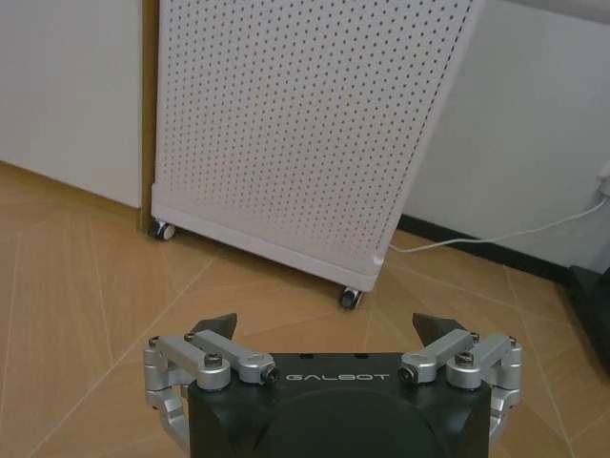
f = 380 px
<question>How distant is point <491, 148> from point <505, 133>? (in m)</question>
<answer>0.054 m.</answer>
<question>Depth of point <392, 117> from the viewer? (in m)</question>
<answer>0.659 m.</answer>
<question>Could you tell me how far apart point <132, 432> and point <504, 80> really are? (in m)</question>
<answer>1.145 m.</answer>
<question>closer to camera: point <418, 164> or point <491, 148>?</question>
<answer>Point <418, 164>.</answer>
